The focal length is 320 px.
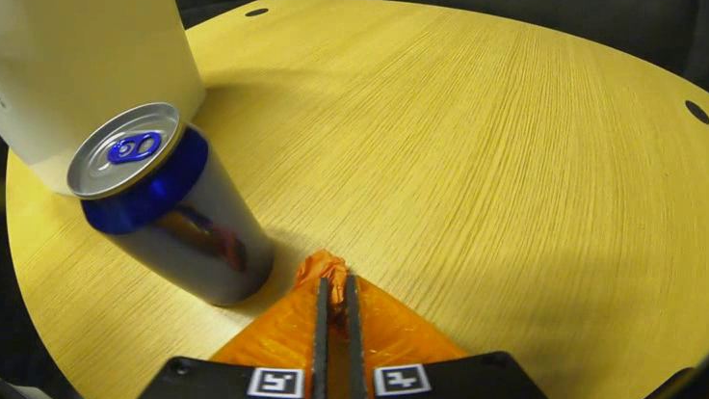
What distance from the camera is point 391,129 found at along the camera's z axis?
255 mm

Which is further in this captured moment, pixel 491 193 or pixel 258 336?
pixel 491 193

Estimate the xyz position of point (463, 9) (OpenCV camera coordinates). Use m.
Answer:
(0.221, -0.411, 0.487)

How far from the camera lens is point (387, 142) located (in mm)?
245

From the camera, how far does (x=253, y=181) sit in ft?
0.752

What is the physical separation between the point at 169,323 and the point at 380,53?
1.241ft

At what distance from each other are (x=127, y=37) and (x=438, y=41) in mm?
365

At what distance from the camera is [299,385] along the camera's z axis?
2.58 inches

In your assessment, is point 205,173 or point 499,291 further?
point 499,291

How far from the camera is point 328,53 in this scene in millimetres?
361

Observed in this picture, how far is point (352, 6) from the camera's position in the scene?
0.503 m

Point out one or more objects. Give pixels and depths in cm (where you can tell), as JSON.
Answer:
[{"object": "upright pop can", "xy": [165, 204], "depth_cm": 10.0}, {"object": "orange crumpled paper", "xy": [321, 267]}]

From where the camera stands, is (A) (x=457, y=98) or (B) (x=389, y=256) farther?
(A) (x=457, y=98)

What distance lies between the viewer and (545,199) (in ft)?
0.645

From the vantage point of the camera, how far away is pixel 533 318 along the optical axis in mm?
147

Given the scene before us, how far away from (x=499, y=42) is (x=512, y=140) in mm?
238

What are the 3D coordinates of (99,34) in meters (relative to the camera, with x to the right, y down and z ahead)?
(-0.187, -0.134, 0.145)

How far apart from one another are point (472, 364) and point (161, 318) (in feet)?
0.593
